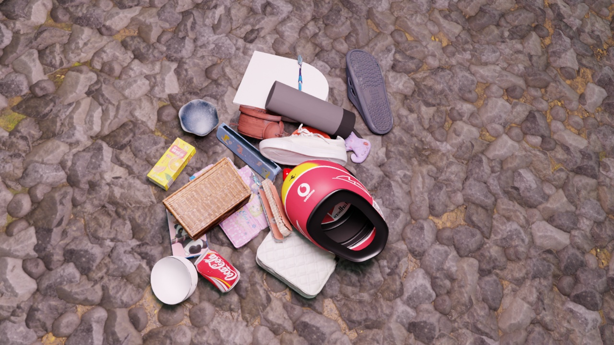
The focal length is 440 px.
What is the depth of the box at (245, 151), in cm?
120.8
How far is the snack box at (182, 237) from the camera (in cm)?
112.8
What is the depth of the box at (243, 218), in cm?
117.6
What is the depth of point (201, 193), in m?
1.031
